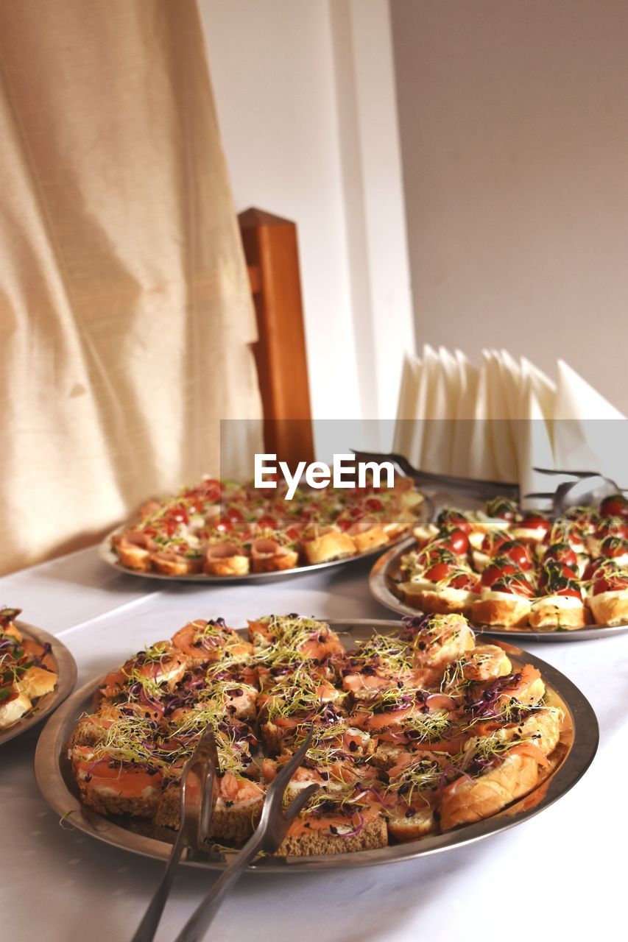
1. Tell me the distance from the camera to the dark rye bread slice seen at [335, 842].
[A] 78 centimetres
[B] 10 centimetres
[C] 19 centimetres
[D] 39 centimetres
[A]
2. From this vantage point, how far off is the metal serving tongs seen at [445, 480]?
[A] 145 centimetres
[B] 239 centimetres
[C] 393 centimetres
[A]
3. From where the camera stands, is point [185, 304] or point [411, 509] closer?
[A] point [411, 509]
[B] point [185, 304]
[A]
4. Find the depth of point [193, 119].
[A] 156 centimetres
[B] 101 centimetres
[A]
